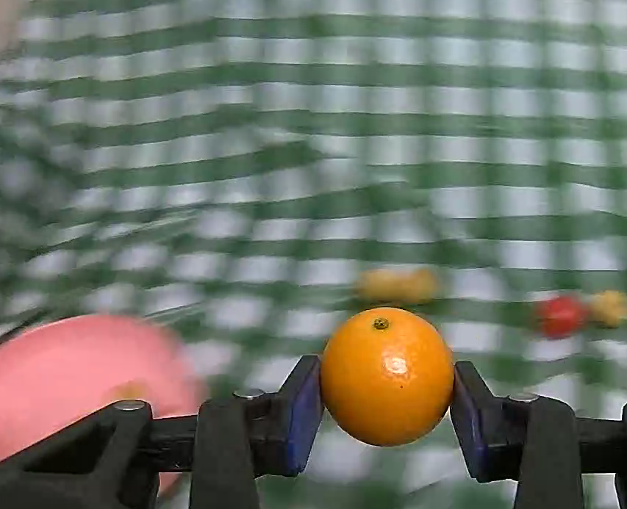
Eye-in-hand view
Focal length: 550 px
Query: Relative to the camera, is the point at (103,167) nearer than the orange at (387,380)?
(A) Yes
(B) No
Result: (B) No
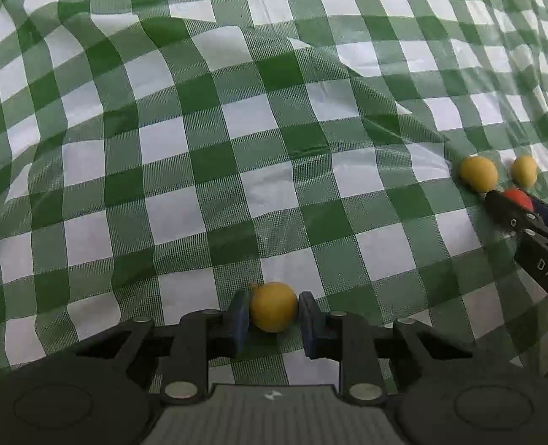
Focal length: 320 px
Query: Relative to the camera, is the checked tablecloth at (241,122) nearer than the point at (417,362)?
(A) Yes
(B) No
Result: (B) No
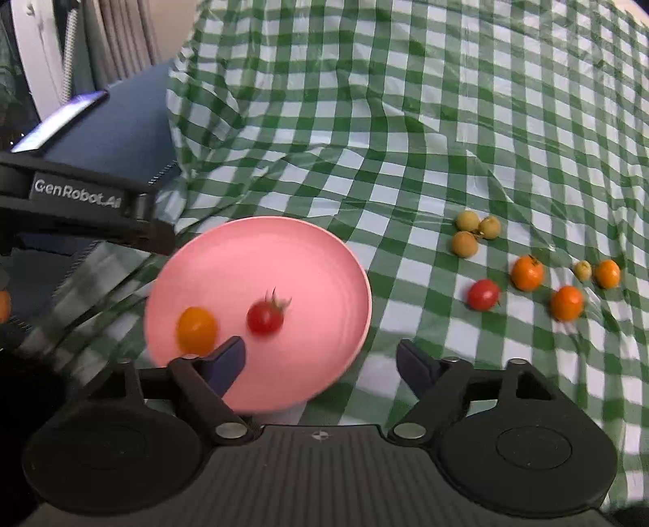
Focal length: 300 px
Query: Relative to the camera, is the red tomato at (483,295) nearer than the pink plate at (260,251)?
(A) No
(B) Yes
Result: (B) Yes
